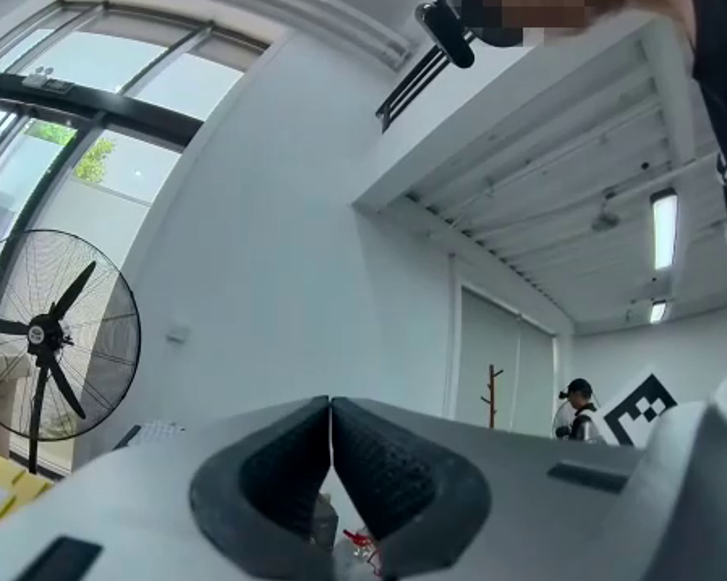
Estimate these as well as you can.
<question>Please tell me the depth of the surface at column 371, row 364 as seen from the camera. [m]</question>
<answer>Looks like 1.854 metres.</answer>
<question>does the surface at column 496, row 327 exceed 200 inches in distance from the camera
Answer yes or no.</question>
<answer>No</answer>
